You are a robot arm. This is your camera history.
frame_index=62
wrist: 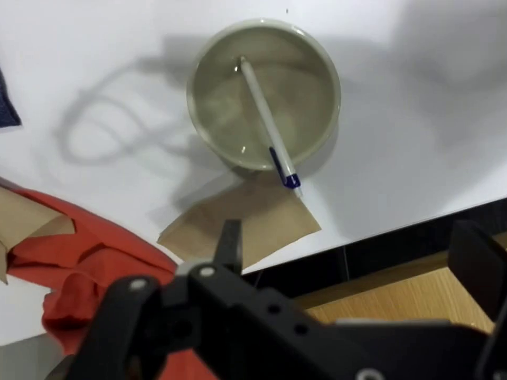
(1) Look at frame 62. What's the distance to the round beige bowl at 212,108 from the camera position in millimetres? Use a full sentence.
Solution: The round beige bowl at 212,108 is at a depth of 373 mm.
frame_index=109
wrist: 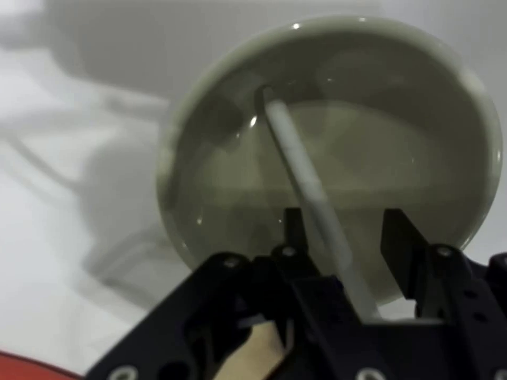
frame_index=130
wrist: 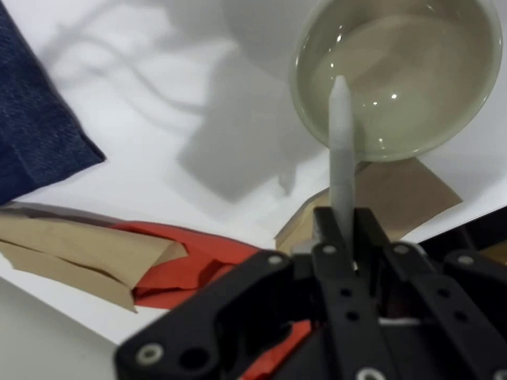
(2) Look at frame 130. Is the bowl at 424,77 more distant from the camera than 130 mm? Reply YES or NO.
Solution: YES
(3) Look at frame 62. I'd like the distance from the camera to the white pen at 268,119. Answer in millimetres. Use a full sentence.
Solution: The scene depth at the white pen at 268,119 is 350 mm.
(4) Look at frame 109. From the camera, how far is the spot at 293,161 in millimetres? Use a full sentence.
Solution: The camera's distance to the spot at 293,161 comes out to 185 mm.
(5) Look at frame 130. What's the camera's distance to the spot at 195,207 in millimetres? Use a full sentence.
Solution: The picture puts the spot at 195,207 at a depth of 424 mm.
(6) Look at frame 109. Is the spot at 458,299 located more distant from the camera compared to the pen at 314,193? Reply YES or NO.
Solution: NO
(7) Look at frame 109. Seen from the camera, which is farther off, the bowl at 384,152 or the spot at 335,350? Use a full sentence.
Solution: For the bowl at 384,152 versus the spot at 335,350, the deeper object is the bowl at 384,152.
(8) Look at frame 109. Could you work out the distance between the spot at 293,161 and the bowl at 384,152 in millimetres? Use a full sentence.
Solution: A string stretched from the spot at 293,161 to the bowl at 384,152 would measure 51 mm.
